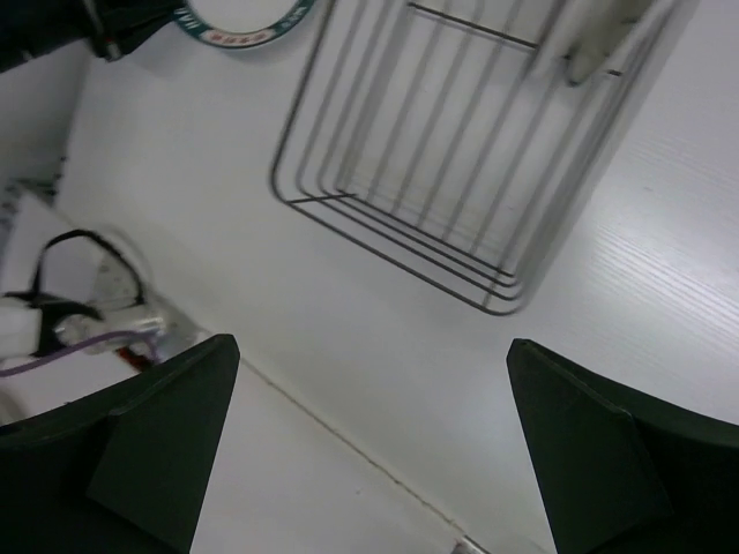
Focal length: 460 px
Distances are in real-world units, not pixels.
(1) Please estimate how far point (669, 167) lies from point (590, 398).
Solution: 14.7 in
(2) Please estimate how far point (194, 61) lies from point (413, 42).
Solution: 11.1 in
(3) Please estimate how far point (603, 522) lies from point (311, 472).
Solution: 20.7 in
